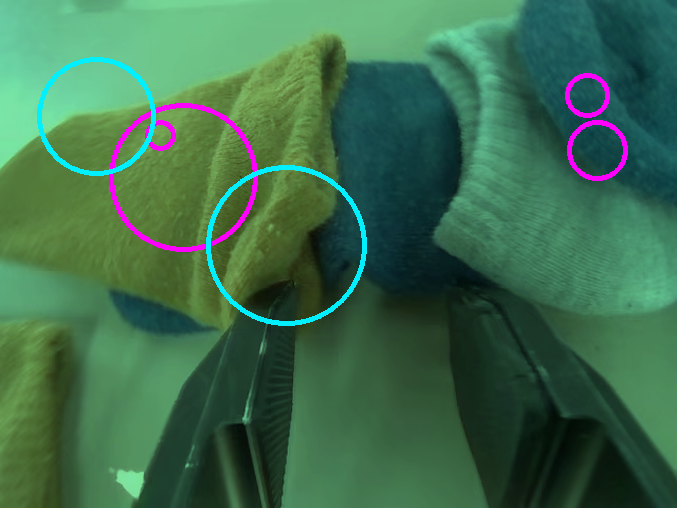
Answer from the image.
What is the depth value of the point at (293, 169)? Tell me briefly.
Depth: 84 mm.
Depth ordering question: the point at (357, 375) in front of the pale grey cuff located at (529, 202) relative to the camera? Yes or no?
no
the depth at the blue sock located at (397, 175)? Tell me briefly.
Around 99 mm.
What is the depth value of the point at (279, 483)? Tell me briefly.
About 71 mm from the camera.
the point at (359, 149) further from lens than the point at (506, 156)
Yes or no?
yes
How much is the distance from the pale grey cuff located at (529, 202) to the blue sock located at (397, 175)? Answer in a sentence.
I'd say 31 mm.
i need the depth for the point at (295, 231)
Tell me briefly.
Depth: 86 mm.
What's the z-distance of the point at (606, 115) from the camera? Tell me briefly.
Roughly 73 mm.
